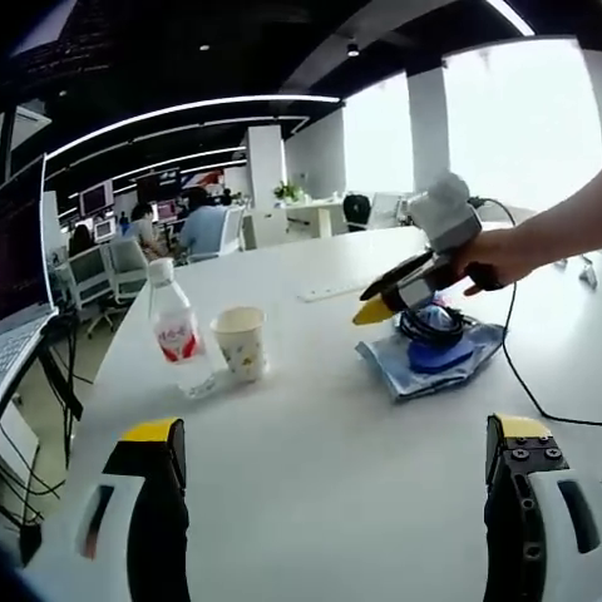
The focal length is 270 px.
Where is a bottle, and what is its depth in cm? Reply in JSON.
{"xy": [172, 319], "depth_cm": 25.5}
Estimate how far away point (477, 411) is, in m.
0.25
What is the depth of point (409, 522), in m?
0.15
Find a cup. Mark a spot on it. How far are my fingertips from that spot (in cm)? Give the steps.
Where the fingertips would meet: pixel (322, 411), depth ≈ 12.4 cm
Cup: pixel (247, 366), depth ≈ 31.8 cm
Ahead = object depth - fingertip depth = 31.8 - 12.4 = 19.4 cm
Right of the fingertips ≈ -9.8 cm
Down from the fingertips ≈ 2.2 cm
Distance = sqrt(ahead^2 + right^2 + down^2) = sqrt(19.4^2 + (-9.8)^2 + 2.2^2) = 21.8 cm
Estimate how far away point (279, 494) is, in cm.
18.9
